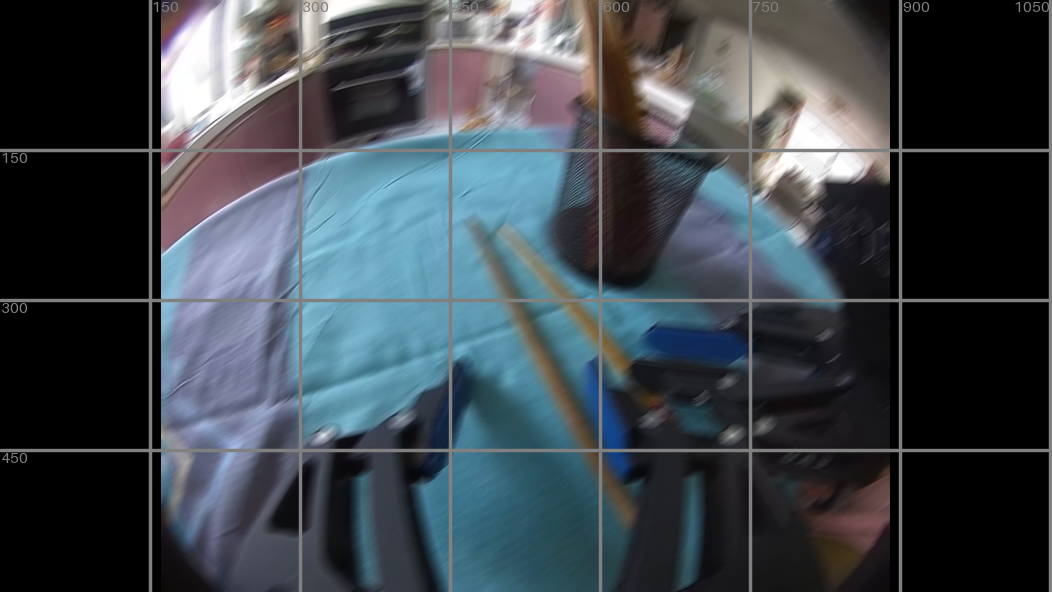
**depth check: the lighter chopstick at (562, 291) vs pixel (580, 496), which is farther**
The lighter chopstick at (562, 291).

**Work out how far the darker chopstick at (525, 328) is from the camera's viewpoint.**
~14.0cm.

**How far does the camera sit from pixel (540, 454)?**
~10.5cm.

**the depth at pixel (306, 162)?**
~122.3cm.

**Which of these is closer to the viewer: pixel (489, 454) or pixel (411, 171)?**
Pixel (489, 454).

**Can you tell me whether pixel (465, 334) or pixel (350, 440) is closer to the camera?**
Pixel (350, 440).

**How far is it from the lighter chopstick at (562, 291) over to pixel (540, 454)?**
~8.8cm.

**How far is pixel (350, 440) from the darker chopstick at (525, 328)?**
~9.7cm.

